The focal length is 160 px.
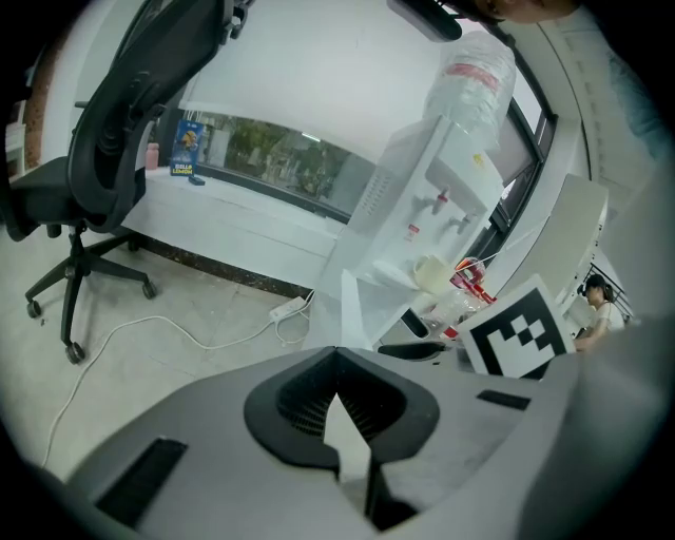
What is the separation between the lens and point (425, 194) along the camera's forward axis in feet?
1.128

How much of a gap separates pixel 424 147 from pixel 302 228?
0.495 m

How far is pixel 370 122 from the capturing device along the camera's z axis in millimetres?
685

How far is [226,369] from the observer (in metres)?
0.402

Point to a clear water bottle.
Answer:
(476,79)

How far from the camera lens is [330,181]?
86.9 centimetres

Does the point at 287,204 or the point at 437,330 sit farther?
the point at 437,330

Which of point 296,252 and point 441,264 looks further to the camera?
point 296,252

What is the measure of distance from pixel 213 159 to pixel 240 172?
23.4cm

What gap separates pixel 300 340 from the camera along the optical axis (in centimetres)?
62.1

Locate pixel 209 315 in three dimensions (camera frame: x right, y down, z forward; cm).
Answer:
(-51.6, 18.3, 51.2)

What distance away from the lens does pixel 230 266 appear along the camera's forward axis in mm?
665

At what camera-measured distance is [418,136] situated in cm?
29.5

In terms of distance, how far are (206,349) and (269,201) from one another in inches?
27.08

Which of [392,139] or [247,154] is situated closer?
[392,139]

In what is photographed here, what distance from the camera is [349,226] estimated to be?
586mm

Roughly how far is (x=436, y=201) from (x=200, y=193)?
81.4 cm

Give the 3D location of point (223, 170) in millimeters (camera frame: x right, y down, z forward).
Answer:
(-661, -563, 693)
